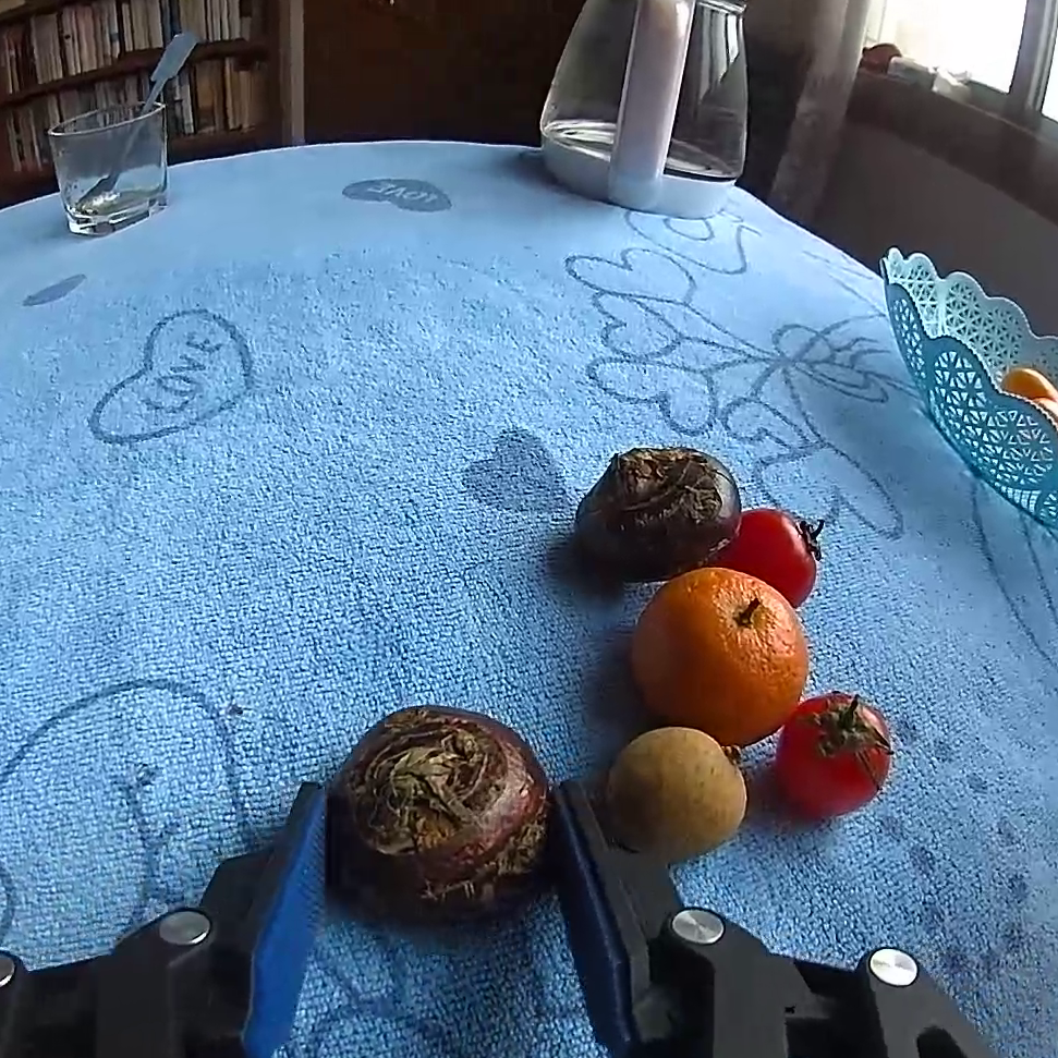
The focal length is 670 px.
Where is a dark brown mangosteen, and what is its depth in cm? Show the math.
Position in the image: (442, 810)
Edges: (337, 814), (548, 814)
Span in the image = 548 − 337 = 211 px
True span ≈ 3.6 cm
Distance = focal length × true span ÷ span in the image = 670 × 3.6 ÷ 211 = 11.4 cm
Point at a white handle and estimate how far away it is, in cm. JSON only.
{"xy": [649, 90], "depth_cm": 27.8}
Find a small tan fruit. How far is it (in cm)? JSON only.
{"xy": [677, 790], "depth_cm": 11.3}
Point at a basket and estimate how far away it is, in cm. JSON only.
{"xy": [993, 423], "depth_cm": 18.4}
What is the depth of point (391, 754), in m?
0.116
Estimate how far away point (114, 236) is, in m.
0.307
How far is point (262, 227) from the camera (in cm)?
30.7
